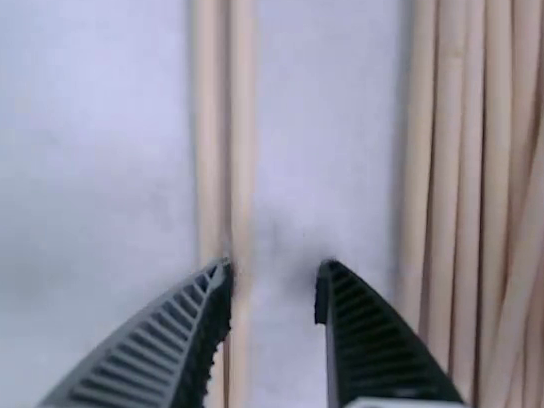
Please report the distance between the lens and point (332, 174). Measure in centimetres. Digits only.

12.5

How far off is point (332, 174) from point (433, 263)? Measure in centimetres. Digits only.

3.8

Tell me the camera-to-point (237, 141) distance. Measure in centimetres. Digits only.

12.0

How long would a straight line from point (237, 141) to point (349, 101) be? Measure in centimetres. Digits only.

3.1

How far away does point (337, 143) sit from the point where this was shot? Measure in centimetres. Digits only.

12.2

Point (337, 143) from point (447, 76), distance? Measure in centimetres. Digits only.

3.1

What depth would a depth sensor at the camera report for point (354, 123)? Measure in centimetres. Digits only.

12.1

